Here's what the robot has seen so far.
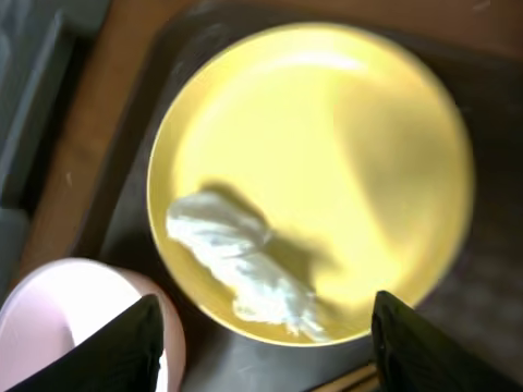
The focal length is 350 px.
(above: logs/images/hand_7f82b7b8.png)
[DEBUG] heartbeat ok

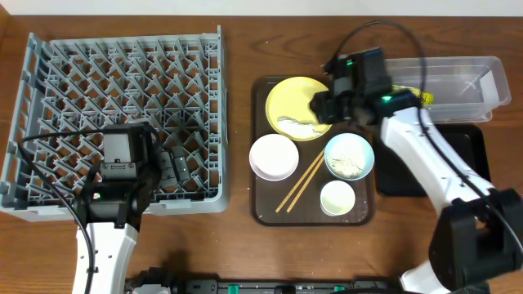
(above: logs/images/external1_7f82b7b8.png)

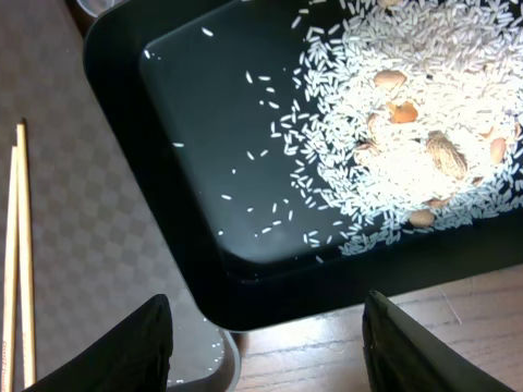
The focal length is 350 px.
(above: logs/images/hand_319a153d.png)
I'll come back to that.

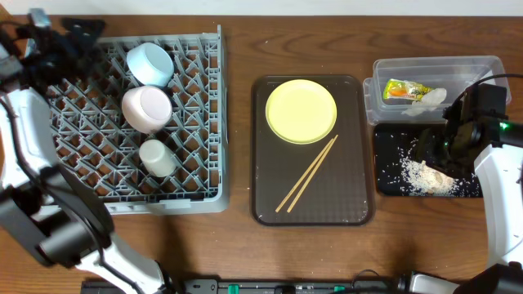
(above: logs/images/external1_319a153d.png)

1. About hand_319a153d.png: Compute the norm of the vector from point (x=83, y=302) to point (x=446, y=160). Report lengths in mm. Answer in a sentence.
The straight-line distance between point (x=83, y=302) and point (x=446, y=160) is 271 millimetres.
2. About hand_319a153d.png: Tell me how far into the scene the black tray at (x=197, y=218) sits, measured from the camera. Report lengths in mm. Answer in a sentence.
The black tray at (x=197, y=218) appears at a camera distance of 232 millimetres.
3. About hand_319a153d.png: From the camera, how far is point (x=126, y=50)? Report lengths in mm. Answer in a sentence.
The camera is separated from point (x=126, y=50) by 199 millimetres.
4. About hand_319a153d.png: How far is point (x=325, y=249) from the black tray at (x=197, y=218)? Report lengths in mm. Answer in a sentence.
In the real scene, point (x=325, y=249) and the black tray at (x=197, y=218) are separated by 85 millimetres, point to point.
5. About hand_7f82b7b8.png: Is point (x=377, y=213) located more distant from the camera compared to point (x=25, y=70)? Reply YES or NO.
NO.
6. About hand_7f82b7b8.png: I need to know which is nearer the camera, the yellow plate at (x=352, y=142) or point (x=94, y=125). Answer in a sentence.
Of point (x=94, y=125) and the yellow plate at (x=352, y=142), the one nearer the lens is the yellow plate at (x=352, y=142).
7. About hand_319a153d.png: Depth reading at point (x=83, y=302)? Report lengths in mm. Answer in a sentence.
The camera is separated from point (x=83, y=302) by 272 millimetres.
